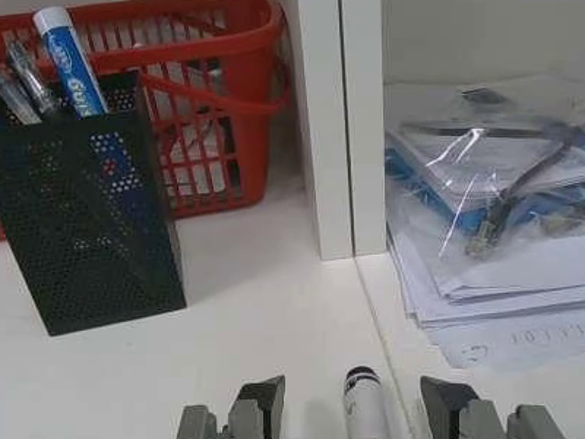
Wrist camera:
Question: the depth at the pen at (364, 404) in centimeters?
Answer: 21.6 cm

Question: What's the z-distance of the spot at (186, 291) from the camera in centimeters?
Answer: 32.2 cm

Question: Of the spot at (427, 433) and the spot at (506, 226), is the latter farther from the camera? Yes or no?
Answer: yes

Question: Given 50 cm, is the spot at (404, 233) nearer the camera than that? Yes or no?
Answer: yes

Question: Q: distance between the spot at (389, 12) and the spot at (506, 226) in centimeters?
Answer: 26.9 cm

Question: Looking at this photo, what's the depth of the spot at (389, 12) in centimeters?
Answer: 50.1 cm

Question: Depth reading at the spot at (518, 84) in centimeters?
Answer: 51.2 cm

